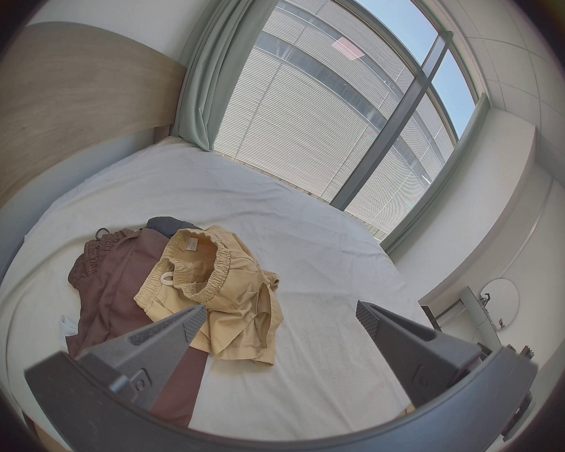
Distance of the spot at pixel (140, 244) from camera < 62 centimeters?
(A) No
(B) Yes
B
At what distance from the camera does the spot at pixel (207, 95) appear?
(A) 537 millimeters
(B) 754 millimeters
B
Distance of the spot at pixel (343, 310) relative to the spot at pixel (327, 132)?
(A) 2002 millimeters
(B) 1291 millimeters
B
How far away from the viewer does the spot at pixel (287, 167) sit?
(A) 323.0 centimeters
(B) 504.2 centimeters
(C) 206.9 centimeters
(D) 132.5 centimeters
D
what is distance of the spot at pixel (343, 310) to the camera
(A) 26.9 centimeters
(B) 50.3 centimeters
B
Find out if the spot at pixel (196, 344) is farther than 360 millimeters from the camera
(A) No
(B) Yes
A
